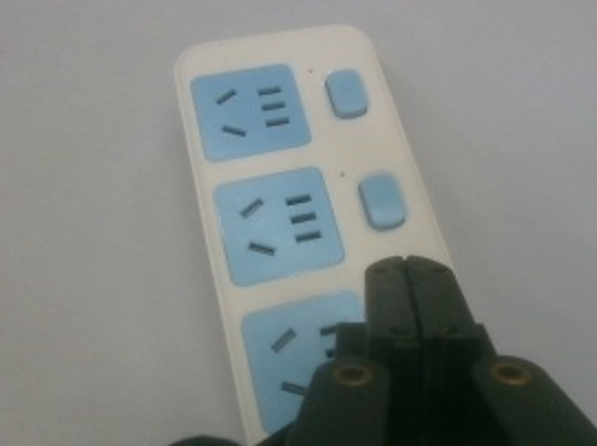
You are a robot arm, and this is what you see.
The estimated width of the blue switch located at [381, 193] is 12 millimeters.
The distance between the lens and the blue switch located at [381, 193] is 150 millimeters.
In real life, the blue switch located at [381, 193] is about 18 millimeters long.
